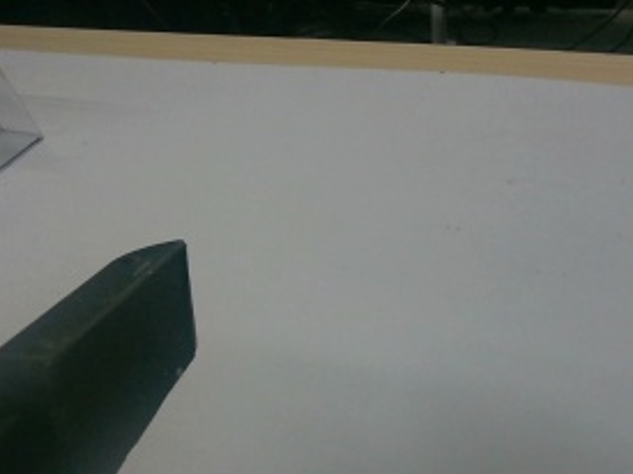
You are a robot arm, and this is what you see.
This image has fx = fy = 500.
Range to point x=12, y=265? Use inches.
11.6 inches.
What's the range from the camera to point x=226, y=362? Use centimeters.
22.5 centimeters.
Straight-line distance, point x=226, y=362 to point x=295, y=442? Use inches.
2.0 inches.
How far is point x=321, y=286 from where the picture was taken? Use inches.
9.7 inches.
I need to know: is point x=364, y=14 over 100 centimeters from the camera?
Yep.
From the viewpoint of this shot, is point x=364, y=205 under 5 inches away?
Nope.
